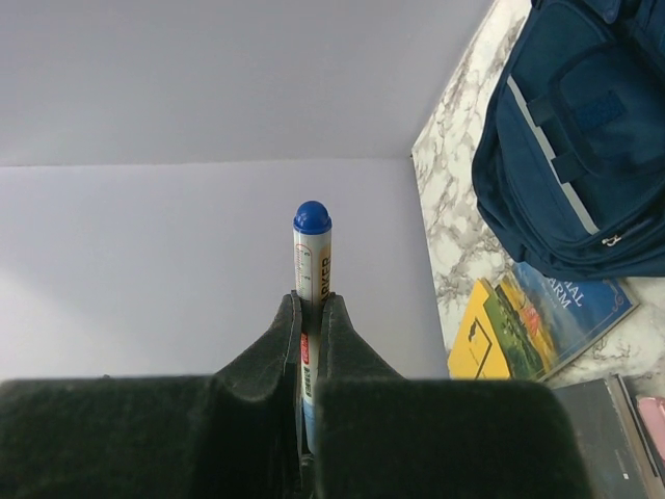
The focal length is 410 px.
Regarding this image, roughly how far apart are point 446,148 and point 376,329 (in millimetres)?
395

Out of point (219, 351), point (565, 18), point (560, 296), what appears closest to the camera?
point (565, 18)

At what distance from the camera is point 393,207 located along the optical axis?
3.184ft

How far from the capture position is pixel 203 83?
72.8cm

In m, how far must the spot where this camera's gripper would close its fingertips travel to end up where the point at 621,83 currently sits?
0.32

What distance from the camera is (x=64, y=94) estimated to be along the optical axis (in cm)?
71.8

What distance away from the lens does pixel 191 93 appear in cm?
74.5

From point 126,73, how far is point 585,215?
2.365 feet

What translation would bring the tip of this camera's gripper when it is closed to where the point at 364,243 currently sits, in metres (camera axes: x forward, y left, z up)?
(0.782, -0.070, 0.039)

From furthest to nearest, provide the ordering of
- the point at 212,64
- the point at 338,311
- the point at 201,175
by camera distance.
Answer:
the point at 201,175 → the point at 212,64 → the point at 338,311

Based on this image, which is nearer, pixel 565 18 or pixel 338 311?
pixel 338 311

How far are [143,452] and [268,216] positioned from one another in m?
0.91

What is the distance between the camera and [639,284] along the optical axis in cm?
38.5

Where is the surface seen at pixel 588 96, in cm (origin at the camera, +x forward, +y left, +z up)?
(32.8, -20.6, 12.7)

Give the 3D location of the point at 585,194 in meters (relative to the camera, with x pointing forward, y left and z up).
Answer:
(0.370, -0.229, 0.053)

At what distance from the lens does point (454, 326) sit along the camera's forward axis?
785mm

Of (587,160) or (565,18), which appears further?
(565,18)

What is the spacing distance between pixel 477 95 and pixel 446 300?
1.271 feet

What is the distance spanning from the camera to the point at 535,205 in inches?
16.91

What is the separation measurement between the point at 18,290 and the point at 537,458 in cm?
101.9

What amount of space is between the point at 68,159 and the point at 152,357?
48.5cm

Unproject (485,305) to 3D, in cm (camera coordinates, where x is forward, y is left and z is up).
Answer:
(63.1, -23.3, -8.2)

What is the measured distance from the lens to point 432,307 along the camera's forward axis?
35.20 inches

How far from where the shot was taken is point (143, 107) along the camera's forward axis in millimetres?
769

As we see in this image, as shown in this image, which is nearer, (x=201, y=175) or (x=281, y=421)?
(x=281, y=421)

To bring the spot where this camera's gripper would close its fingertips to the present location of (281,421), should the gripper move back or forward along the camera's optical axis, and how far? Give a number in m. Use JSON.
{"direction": "back", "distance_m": 0.072}

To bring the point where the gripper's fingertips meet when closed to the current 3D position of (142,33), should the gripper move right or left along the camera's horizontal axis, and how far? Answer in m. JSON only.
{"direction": "left", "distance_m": 0.291}
